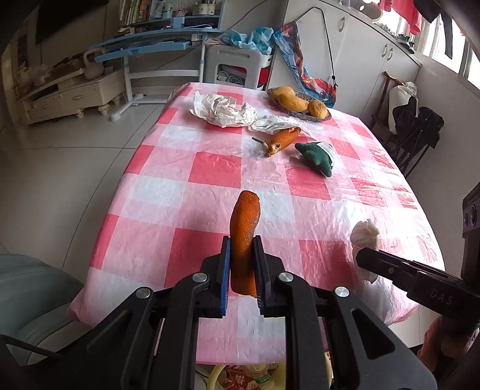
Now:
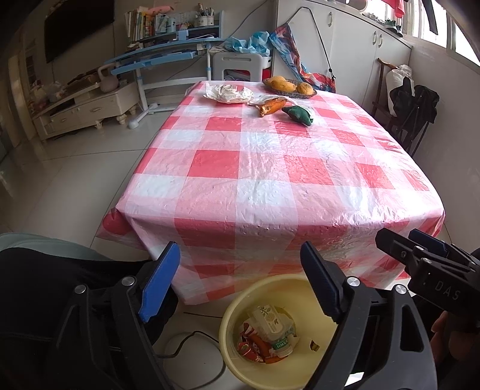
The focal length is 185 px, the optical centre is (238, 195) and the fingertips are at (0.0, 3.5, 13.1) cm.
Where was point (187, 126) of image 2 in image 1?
[163, 170]
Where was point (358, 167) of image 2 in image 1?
[379, 246]
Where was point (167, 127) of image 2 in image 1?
[135, 168]
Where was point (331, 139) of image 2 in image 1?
[353, 198]
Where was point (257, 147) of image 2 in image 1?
[264, 225]
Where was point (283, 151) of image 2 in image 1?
[299, 232]
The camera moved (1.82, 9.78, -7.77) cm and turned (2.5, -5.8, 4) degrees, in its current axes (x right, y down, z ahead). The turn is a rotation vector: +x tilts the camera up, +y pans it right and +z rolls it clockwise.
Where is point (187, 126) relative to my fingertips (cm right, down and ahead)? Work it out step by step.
In image 1: (163, 170)
Lens distortion: too large to triangulate
Estimated depth ≈ 27.9 cm
Right of the camera ≈ -8.3 cm
Down from the camera ≈ -11.1 cm
From the fingertips = (right, down, depth) - fingertips = (-8.3, -11.1, 27.9) - (0.0, 3.5, 13.1) = (-8.3, -14.6, 14.8) cm
If I closed now, would that point be between the fingertips? no
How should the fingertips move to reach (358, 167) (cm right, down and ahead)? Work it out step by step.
In image 1: (379, 246)
Lens distortion: too large to triangulate
Estimated depth ≈ 22.5 cm
Right of the camera ≈ 17.2 cm
Down from the camera ≈ -4.0 cm
From the fingertips = (right, down, depth) - fingertips = (17.2, -4.0, 22.5) - (0.0, 3.5, 13.1) = (17.2, -7.5, 9.4) cm
If I closed now, would that point be between the fingertips? no
